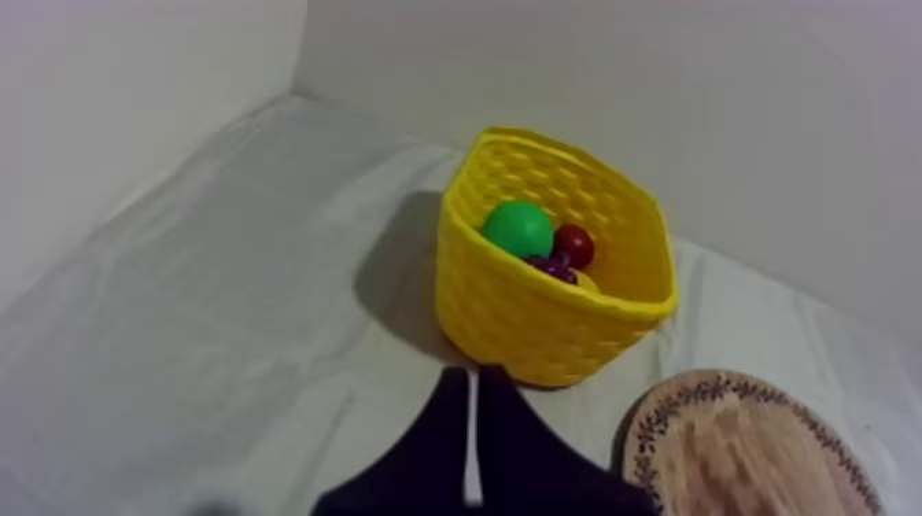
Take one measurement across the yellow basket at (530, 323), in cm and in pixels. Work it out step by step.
True size: about 17.2 cm
Edge pixels: (441, 203), (650, 327)
Apparent size = sqrt((650 - 441)^2 + (327 - 203)^2) = 243 px
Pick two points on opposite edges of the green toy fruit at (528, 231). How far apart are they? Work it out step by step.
True size: about 6.3 cm
Edge pixels: (490, 212), (552, 244)
Apparent size = sqrt((552 - 490)^2 + (244 - 212)^2) = 70 px
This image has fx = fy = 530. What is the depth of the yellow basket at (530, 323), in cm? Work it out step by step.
Distance from the camera = focal length * true size / apparent size = 530 * 17.2 / 243 = 37.5 cm
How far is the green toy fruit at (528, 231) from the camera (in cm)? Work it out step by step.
Distance from the camera = focal length * true size / apparent size = 530 * 6.3 / 70 = 47.7 cm
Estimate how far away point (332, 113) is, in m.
0.702
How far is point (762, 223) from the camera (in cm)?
66.3
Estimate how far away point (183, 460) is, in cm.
27.8
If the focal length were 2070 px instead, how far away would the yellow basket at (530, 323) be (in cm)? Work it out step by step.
Distance from the camera = focal length * true size / apparent size = 2070 * 17.2 / 243 = 146.5 cm
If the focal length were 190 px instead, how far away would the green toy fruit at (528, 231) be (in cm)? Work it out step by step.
Distance from the camera = focal length * true size / apparent size = 190 * 6.3 / 70 = 17.1 cm
